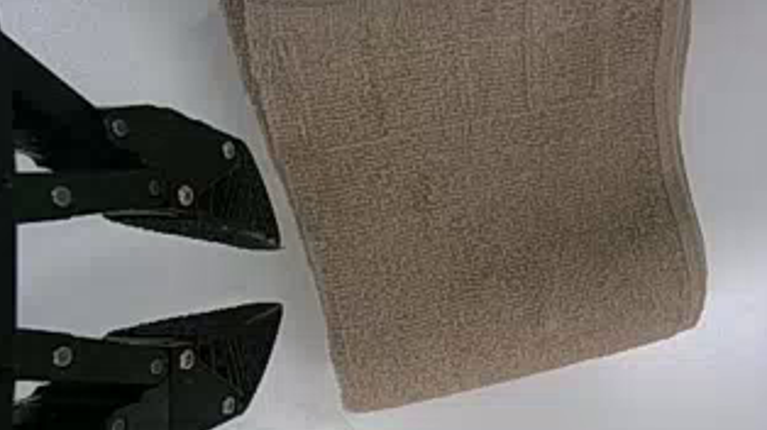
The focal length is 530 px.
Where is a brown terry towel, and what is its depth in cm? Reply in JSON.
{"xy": [467, 101], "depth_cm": 21.0}
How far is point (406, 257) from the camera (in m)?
0.22
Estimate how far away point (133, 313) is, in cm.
23.5
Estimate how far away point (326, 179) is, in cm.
20.8
